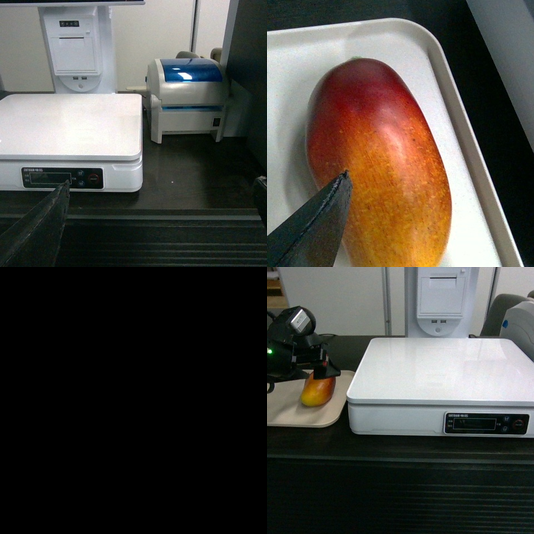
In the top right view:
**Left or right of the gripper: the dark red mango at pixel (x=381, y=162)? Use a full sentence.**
To center on the dark red mango at pixel (x=381, y=162), the arm must translate left.

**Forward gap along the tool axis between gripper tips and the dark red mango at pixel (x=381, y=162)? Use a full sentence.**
Depth-wise, along the approach, the dark red mango at pixel (x=381, y=162) lies in front of the fingers by 0.009 meters.

